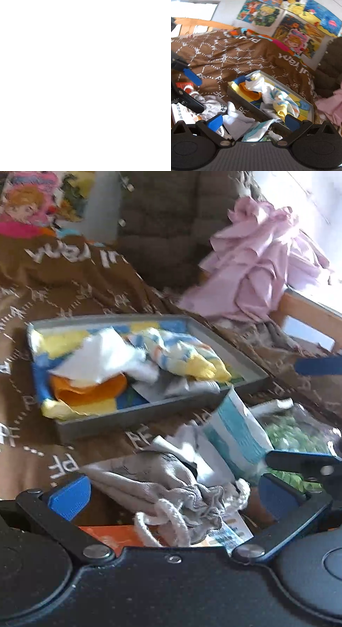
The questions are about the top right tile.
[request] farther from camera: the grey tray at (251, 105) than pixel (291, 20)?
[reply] no
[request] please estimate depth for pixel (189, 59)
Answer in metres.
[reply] I'd say 0.312 metres.
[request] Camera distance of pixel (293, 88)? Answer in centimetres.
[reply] Close to 53.2 centimetres.
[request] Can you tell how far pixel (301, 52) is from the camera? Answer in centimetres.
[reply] Depth: 99.3 centimetres.
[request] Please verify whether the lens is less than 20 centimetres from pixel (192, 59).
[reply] no
